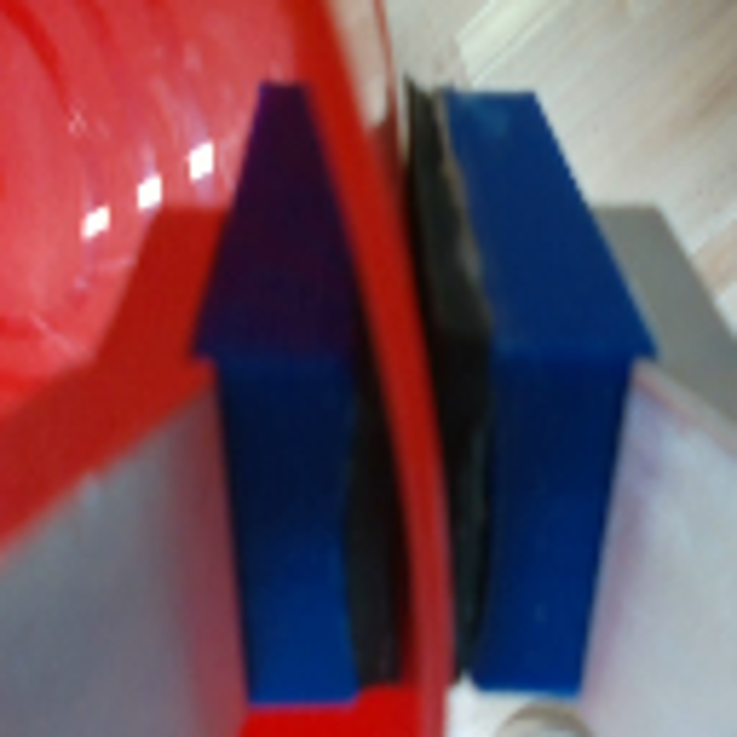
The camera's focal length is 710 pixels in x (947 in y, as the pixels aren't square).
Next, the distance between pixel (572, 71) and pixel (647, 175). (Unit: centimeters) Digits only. 8.5
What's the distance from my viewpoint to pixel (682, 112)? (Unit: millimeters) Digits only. 551
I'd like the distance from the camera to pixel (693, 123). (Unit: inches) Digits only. 21.7
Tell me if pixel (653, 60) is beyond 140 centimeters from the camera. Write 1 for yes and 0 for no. 0
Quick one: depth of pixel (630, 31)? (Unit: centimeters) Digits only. 54.2
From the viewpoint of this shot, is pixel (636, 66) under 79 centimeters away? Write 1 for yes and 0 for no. 1
